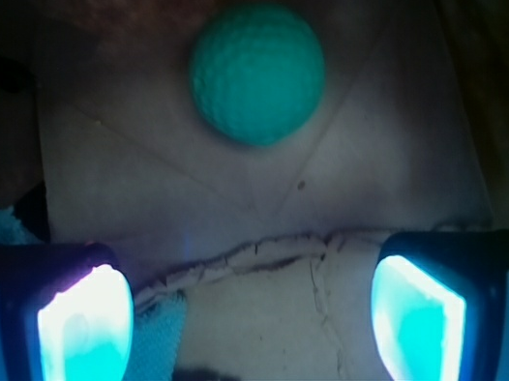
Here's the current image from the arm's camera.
1. Find the depth of the green ball @ (257, 74). (in centimeters) Format: JSON
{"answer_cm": 8.8}
2. How wide does the green ball @ (257, 74) measure, in centimeters? Format: JSON
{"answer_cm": 4.1}
